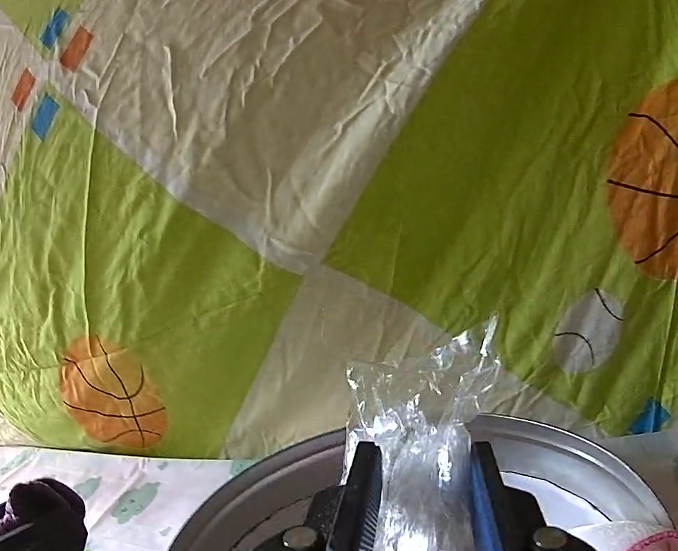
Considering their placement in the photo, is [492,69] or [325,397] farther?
[325,397]

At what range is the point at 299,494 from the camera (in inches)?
11.45

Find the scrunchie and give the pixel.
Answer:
[43,505]

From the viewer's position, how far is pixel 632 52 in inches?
9.76

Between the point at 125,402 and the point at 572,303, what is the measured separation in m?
0.43

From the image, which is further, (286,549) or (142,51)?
(142,51)

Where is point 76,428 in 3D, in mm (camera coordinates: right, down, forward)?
(-326, 163, 428)

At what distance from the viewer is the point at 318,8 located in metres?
0.28

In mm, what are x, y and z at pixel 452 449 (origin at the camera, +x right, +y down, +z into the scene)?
(33, 52, 118)

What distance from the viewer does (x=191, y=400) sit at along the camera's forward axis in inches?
15.34

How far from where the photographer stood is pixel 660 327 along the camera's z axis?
0.916 ft

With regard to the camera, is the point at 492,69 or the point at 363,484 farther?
the point at 492,69

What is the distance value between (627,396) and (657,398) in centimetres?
3.2

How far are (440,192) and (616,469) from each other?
222mm

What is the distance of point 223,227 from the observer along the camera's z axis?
1.078ft

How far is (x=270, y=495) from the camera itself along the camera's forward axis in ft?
0.90

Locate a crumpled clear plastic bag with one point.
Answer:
(415, 456)

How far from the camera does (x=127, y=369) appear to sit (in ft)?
1.25

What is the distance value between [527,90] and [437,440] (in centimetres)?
26.8
